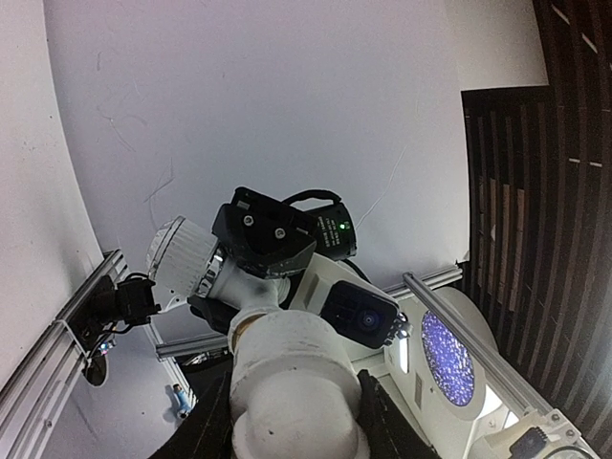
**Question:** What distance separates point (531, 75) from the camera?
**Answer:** The depth is 129.5 cm.

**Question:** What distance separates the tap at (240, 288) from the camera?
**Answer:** The depth is 15.7 cm.

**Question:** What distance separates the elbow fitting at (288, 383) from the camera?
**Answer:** The depth is 7.4 cm.

